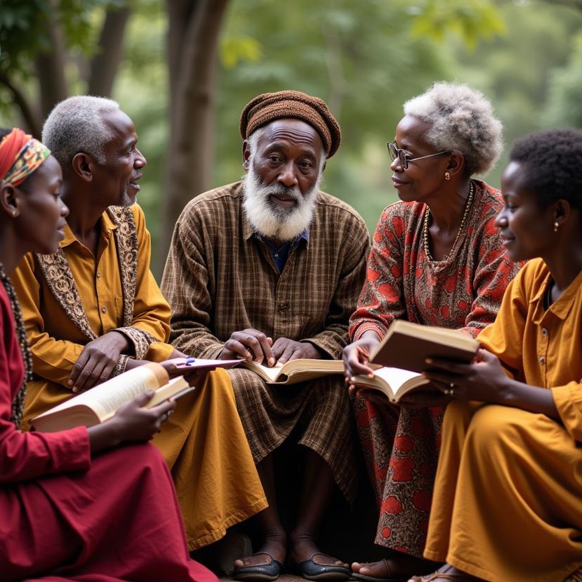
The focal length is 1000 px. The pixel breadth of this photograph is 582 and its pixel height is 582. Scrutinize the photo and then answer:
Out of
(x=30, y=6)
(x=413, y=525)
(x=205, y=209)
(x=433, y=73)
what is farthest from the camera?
(x=433, y=73)

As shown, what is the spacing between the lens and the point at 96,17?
868 inches

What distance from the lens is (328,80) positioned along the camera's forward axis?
1068 inches

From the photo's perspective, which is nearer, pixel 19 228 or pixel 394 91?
pixel 19 228

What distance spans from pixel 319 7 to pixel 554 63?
21.8 m

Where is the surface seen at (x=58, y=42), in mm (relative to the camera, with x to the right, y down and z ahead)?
(-2324, -2485, 9972)

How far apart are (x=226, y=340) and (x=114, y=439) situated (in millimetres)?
1583

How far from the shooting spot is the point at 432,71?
28634mm

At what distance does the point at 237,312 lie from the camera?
535 cm

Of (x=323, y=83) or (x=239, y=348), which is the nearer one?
(x=239, y=348)

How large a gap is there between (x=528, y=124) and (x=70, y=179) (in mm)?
41380

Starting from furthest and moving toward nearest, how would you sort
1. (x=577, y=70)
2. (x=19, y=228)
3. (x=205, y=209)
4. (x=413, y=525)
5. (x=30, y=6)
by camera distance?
(x=577, y=70) > (x=30, y=6) > (x=205, y=209) > (x=413, y=525) > (x=19, y=228)

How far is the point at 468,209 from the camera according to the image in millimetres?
5010

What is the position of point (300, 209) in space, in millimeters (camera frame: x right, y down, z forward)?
(52, -438, 5369)

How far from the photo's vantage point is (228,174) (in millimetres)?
27723

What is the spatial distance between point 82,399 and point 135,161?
1.42m

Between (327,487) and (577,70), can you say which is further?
(577,70)

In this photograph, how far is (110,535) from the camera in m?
3.84

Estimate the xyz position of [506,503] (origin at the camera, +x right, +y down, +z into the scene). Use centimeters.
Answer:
(83, 82, 389)

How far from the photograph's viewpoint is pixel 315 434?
16.0ft

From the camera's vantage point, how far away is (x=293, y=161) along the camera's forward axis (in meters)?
5.41

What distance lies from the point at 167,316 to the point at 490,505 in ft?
6.29

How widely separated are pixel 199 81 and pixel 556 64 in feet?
126
